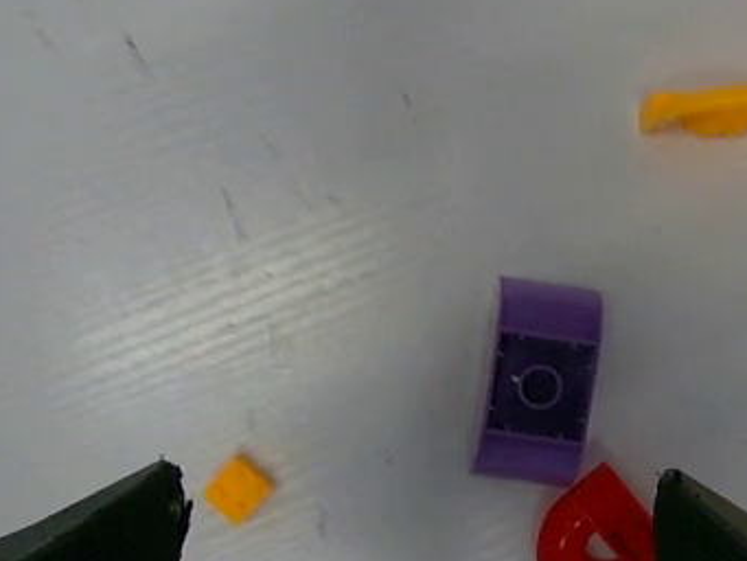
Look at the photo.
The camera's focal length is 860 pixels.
- Does hugging the right side of the frame give less or more clearance from the small orange brick seen at (239, 489) than hugging the left side?
Options: less | more
- more
- Does nudging the purple lego seen at (550, 325) on its right side, as the camera sees it, move it farther or closer, relative to the small orange brick seen at (239, 489)?
Options: closer | farther
- closer
- With a dark bar growing down from the image's top, would the purple lego seen at (550, 325) stay uncovered longer than the small orange brick seen at (239, 489)?
Options: no | yes
- no
- Which side should I shove the purple lego seen at (550, 325) from, left or right, so it slides out of the frame across the closer side edge?
Options: left | right
- left
